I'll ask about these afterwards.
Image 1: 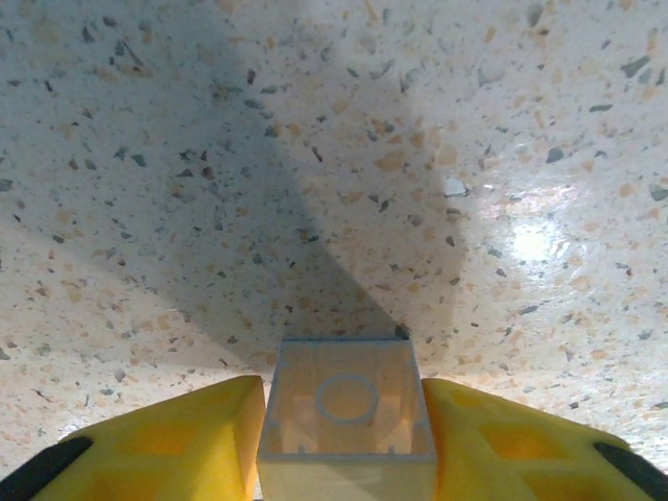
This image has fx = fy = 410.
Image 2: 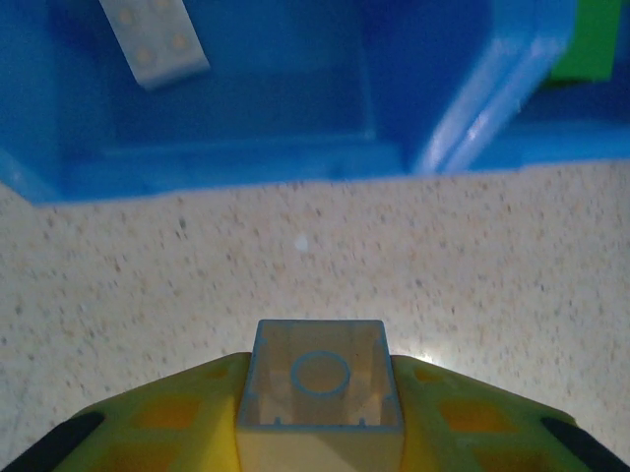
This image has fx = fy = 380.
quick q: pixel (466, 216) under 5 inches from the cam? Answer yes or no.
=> No
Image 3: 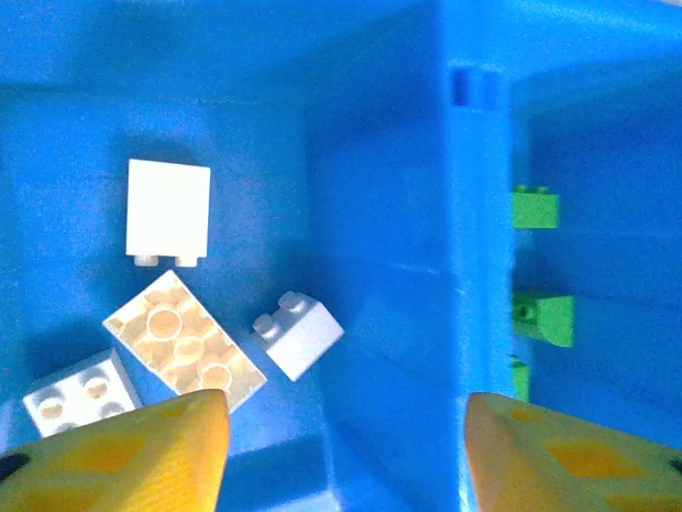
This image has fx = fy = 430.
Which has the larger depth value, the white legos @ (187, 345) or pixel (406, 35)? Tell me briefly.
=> The white legos @ (187, 345) is deeper.
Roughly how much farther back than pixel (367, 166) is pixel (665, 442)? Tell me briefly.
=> Around 2.3 inches, I think.
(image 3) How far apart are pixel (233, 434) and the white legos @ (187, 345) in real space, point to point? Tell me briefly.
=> It's about 2.4 inches.
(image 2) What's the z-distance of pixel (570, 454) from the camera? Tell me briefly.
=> About 2.1 inches from the camera.
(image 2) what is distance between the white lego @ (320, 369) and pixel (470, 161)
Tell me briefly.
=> Looks like 4.1 inches.
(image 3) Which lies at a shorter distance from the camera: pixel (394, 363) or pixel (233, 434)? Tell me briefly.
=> Closer: pixel (394, 363)
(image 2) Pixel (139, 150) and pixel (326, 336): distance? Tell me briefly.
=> Straight line: 5.8 inches.
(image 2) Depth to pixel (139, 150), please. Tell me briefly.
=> Depth: 7.3 inches.
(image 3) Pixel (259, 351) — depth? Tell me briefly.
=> 8.3 inches.
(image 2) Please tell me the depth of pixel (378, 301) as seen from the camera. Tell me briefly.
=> That's 8.8 inches.
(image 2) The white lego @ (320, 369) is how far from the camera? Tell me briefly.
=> Roughly 3.2 inches from the viewpoint.
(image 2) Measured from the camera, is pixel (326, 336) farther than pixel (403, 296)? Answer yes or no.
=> No
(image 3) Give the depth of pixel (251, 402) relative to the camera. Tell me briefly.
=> About 8.3 inches from the camera.
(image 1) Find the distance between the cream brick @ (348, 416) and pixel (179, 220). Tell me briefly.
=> 2.1 inches or so.
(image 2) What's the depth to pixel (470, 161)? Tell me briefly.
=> Looks like 5.8 inches.
